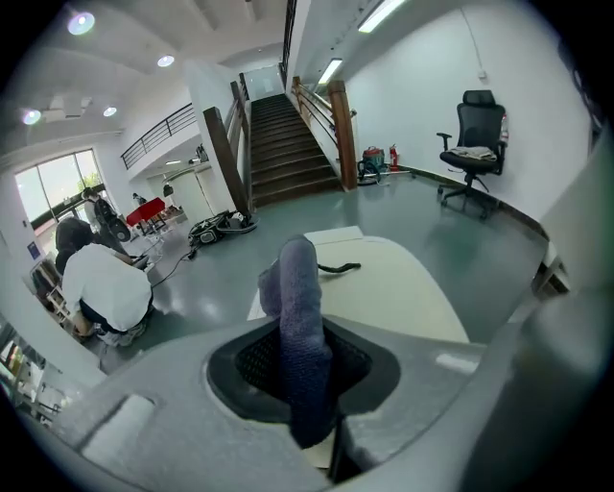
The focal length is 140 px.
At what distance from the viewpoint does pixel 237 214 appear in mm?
1337

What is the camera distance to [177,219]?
2839 millimetres

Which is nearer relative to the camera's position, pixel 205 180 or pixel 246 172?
pixel 205 180

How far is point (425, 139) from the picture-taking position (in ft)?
4.697

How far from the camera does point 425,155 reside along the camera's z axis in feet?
5.067

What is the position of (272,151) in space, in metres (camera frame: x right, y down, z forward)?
(-0.561, -1.587, 2.218)

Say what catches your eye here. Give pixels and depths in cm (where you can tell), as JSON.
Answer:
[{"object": "cloth", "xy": [299, 316]}, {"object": "staircase", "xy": [287, 144], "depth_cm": 223.9}]

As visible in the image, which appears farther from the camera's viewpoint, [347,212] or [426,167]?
[426,167]

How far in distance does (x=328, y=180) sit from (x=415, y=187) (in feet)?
3.625

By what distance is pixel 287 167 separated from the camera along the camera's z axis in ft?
6.630

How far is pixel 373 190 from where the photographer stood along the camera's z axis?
5.139ft

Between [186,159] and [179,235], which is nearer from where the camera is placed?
[179,235]

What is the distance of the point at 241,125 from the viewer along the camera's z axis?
7.767 ft

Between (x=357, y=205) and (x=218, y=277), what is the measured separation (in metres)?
1.297

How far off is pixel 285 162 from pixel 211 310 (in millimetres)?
2136

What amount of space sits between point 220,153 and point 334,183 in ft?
4.739

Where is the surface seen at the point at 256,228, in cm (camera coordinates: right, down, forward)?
(-46.5, -14.6, 133.4)
